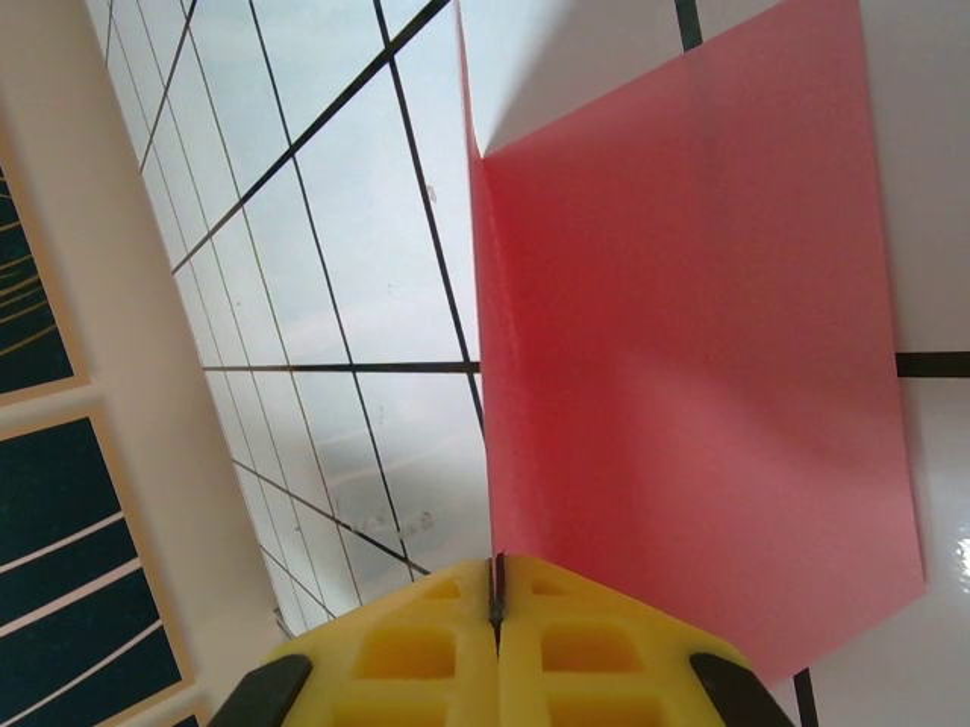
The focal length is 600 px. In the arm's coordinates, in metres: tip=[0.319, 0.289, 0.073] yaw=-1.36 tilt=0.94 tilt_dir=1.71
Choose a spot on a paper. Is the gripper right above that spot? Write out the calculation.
Paper: pixel (682, 349)
Spot straight below the gripper: (723, 465)
Gap right in the picture ≈ -0.013 m
Gap up in the picture ≈ 0.022 m
Picture right, in the arm's axes = (cos(yaw), sin(yaw)) = (cos(-1.36), sin(-1.36)) = (0.209, -0.978)
Picture up, in the arm's axes = (-sin(yaw), cos(yaw)) = (0.978, 0.209)
Move = gap right · picture right + gap up · picture up = -0.013 · (0.209, -0.978) + 0.022 · (0.978, 0.209) = (0.019, 0.017) m
Goal = tip + move = (0.319, 0.289) + (0.019, 0.017) = (0.338, 0.306) m
Length of the move = √(0.019² + 0.017²) = 0.025 m
Lined up (within 0.02 m)? 0.025 ≥ 0.02, so no
